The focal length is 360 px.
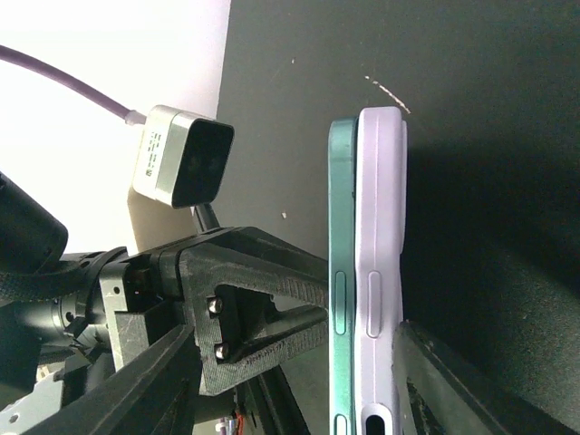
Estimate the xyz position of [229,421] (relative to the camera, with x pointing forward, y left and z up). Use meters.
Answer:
(0.364, 0.059, -0.210)

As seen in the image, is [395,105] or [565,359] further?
[395,105]

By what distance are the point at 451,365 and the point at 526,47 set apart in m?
0.10

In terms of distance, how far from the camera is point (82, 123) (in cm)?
46.8

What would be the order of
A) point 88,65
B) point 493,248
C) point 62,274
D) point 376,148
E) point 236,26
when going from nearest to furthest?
point 376,148 → point 493,248 → point 62,274 → point 236,26 → point 88,65

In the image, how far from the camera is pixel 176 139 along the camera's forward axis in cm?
15.4

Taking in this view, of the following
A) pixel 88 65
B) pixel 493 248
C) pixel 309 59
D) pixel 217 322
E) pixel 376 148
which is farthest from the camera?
pixel 88 65

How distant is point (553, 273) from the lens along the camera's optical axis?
103 mm

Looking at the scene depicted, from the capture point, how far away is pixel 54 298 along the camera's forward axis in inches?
7.42

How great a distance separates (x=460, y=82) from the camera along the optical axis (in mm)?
131

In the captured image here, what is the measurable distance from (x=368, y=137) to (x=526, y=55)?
0.199 ft

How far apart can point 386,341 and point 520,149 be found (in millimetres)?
74

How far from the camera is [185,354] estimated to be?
8.3cm

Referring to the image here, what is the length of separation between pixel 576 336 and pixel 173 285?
14.0cm

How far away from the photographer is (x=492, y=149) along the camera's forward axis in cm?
12.0

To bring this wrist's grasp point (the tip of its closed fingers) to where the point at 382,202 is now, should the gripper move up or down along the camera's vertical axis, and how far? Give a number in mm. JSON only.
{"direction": "up", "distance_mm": 38}

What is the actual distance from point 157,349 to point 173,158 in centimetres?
9.9

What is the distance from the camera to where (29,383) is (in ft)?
0.66

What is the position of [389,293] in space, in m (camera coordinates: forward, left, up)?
(0.098, -0.028, -0.021)

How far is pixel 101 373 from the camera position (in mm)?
290

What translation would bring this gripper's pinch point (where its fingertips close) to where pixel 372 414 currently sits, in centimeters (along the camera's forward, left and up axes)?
(0.3, -2.1, -2.1)

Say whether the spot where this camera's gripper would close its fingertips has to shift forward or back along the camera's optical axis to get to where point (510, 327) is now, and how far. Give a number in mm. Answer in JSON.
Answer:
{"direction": "forward", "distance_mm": 19}

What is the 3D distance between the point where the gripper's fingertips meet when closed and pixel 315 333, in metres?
0.06

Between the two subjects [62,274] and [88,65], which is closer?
[62,274]

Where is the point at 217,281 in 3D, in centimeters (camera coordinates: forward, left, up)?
(14.9, 2.9, -2.6)

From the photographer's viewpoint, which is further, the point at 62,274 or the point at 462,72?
the point at 62,274

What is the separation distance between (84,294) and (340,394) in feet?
0.48
